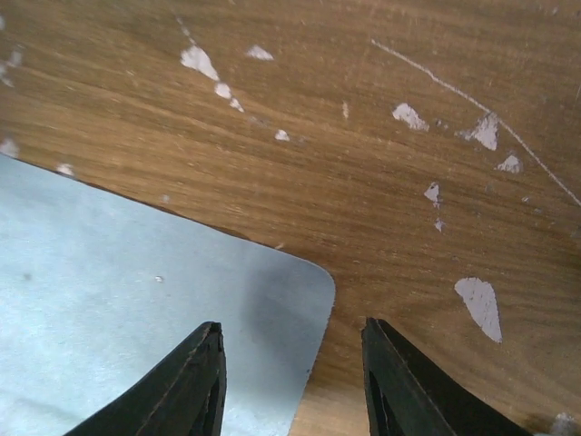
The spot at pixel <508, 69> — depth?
11 cm
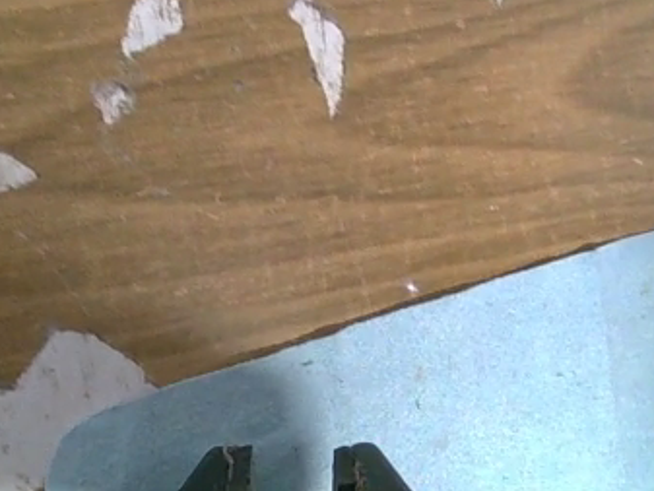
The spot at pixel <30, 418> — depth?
9 cm
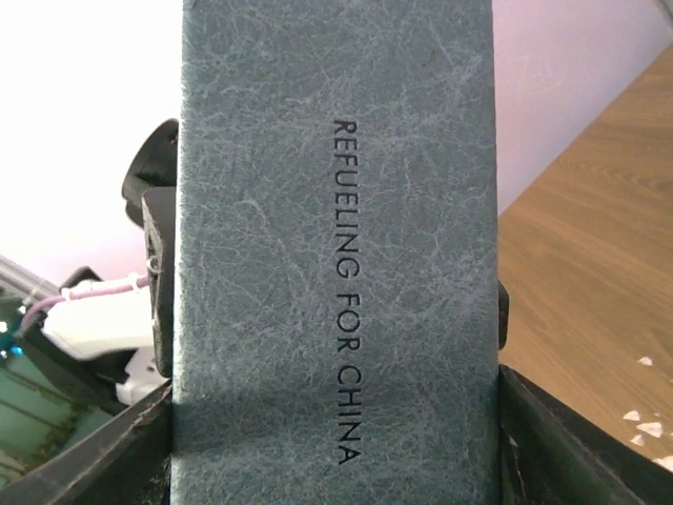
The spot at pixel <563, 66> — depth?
64 cm
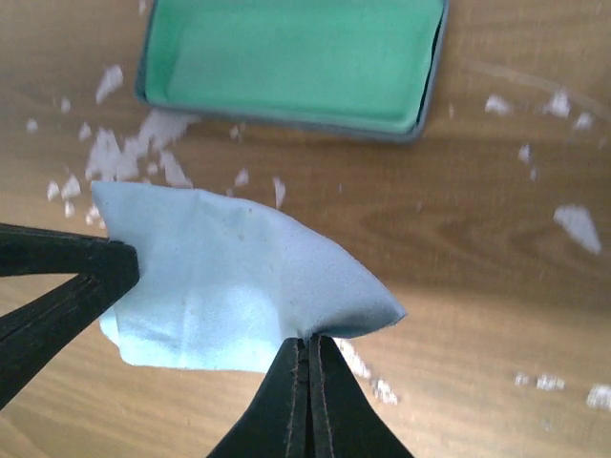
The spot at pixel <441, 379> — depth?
17 cm
